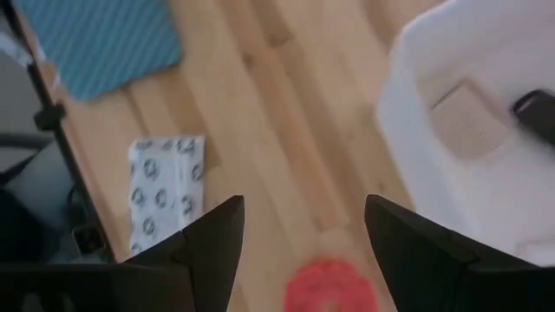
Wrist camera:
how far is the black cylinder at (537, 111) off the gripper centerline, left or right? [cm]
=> right: 28.1
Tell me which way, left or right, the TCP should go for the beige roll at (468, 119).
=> right
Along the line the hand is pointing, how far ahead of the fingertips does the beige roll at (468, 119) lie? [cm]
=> 22.1
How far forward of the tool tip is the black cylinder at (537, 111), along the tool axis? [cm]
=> 21.8
